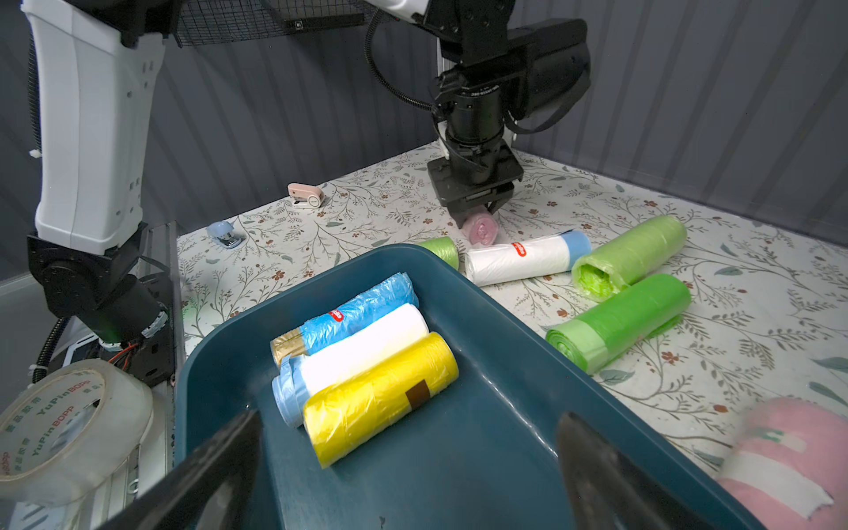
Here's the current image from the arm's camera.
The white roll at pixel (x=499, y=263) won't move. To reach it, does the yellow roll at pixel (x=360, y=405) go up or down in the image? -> up
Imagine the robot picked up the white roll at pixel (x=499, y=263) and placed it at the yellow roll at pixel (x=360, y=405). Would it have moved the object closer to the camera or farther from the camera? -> closer
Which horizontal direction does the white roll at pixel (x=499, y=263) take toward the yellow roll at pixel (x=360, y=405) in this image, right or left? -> left
